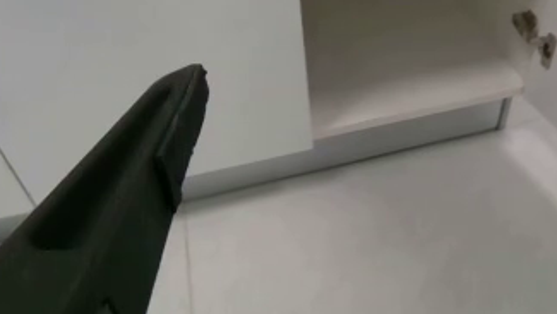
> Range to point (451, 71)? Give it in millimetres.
855
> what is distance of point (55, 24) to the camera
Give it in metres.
0.627
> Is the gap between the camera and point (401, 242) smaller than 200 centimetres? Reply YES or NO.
YES
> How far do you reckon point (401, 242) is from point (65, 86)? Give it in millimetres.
474
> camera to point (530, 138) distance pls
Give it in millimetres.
894
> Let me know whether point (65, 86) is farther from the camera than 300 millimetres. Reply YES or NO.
YES
